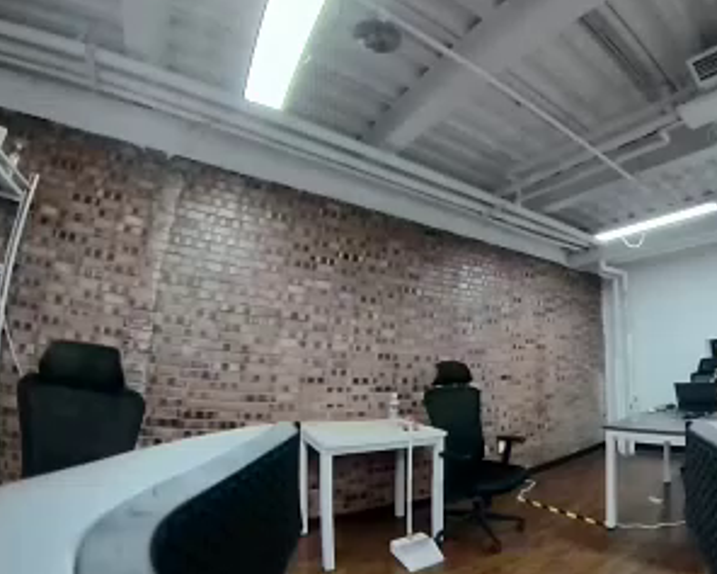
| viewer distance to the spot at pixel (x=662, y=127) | 1.51 meters. |
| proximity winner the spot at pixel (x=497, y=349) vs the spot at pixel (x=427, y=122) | The spot at pixel (x=427, y=122). |
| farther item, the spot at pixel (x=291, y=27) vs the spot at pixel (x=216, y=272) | The spot at pixel (x=216, y=272). |
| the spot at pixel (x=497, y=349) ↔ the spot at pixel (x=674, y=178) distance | 2.40 meters. |
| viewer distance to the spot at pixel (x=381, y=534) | 2.25 meters. |
